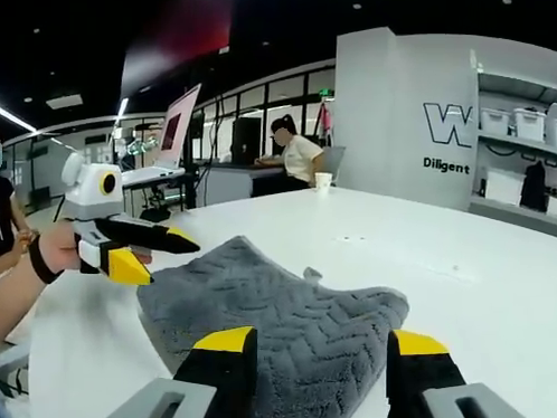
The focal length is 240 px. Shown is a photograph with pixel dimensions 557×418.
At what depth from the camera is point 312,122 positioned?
12.123ft

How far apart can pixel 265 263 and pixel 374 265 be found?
0.188 m

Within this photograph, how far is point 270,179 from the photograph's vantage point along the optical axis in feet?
7.522

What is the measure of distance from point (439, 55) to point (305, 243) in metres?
2.805

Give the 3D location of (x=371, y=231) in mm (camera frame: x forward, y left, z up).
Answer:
(510, -213, -52)

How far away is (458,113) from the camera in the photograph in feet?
5.902

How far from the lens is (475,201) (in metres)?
1.399

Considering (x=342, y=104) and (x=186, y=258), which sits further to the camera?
(x=342, y=104)

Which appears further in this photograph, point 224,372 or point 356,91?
point 356,91

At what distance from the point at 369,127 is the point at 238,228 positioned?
2.430 meters

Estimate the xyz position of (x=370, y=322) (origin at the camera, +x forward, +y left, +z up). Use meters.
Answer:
(0.147, -0.065, -0.082)

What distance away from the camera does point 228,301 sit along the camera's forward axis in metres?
0.203

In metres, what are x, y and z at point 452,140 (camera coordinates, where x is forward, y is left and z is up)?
(1.913, -1.781, 0.771)

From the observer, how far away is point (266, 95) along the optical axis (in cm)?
434.9

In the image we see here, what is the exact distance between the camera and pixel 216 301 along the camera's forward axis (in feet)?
0.653

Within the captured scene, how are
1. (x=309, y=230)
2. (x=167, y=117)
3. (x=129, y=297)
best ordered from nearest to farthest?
(x=129, y=297), (x=309, y=230), (x=167, y=117)

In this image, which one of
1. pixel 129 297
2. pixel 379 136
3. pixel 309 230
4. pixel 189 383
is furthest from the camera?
pixel 379 136

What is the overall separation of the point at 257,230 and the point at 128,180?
38.5cm

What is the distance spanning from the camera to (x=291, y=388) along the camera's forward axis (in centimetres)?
10.2

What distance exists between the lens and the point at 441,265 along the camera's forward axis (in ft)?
1.088

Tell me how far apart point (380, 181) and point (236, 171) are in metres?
1.589

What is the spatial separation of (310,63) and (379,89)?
1.808 metres

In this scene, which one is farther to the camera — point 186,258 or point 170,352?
point 186,258
